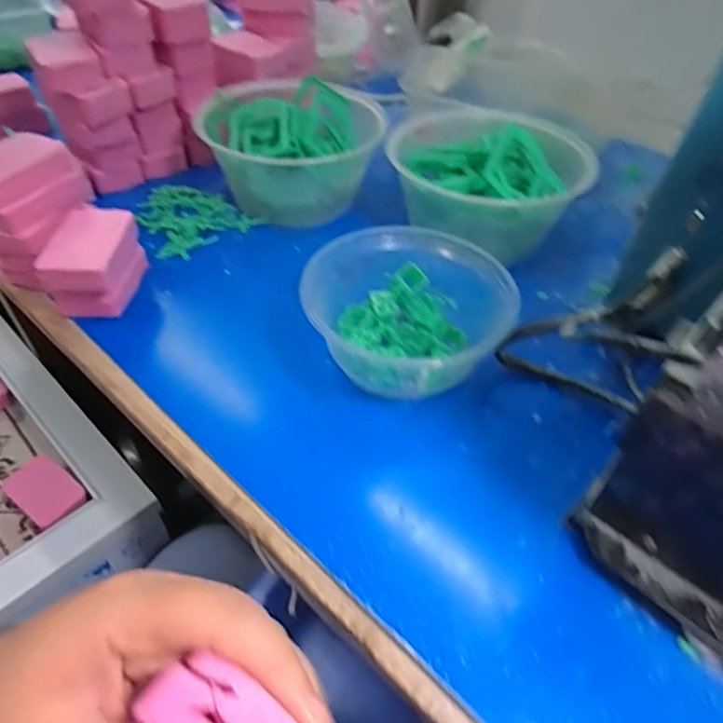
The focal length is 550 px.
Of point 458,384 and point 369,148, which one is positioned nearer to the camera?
point 458,384

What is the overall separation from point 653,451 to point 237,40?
530 millimetres

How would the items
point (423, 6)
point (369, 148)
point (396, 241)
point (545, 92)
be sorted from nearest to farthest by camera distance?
point (396, 241)
point (369, 148)
point (545, 92)
point (423, 6)

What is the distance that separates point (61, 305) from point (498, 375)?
1.030 ft

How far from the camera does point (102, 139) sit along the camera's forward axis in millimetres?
485

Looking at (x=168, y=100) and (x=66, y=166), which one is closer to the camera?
(x=66, y=166)

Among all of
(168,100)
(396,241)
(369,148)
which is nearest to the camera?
(396,241)

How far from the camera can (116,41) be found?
457mm

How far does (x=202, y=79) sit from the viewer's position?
52.7 centimetres

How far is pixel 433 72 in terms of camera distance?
26.09 inches

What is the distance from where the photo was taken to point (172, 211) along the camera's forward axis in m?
0.500

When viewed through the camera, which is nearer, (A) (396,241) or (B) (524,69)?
(A) (396,241)

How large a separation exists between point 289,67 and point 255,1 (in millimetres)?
66

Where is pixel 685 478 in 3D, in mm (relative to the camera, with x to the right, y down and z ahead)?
(136, 49, 230)

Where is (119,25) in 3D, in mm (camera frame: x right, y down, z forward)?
(-200, -278, 454)

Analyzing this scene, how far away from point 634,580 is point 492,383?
5.62 inches

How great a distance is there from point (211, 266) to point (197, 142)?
187 millimetres

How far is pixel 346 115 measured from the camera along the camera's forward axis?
0.519m

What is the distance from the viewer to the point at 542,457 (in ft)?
1.091

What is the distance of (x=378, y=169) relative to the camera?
0.573 meters

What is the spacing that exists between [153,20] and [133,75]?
0.047 m

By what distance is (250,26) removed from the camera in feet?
1.811

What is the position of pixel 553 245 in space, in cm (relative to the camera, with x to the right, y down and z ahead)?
(16.9, -10.2, 48.1)
